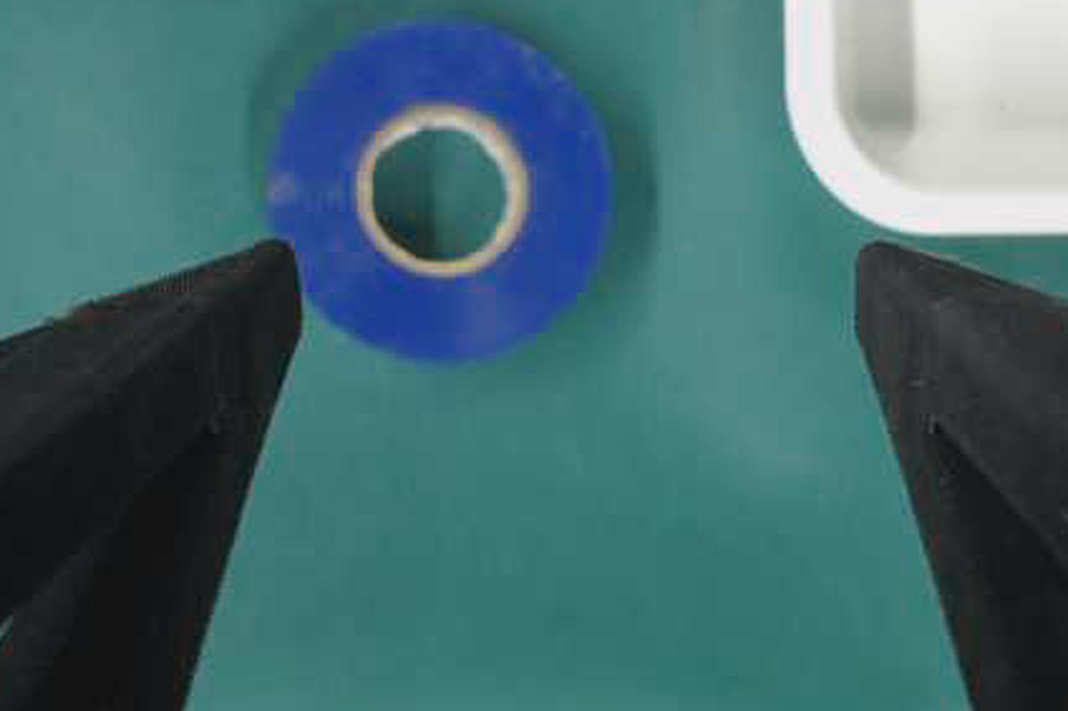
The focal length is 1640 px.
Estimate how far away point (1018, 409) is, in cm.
11.2
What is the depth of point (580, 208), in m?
0.359
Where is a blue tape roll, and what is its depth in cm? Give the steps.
Location: (424, 74)
Edge pixels: (270, 190), (608, 190)
Size in the image = 608 - 270 = 338 px
Physical size ≈ 7.3 cm
Depth = focal length × physical size / size in the image = 1640 × 7.3 / 338 = 35.4 cm
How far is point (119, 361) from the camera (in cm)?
11.3
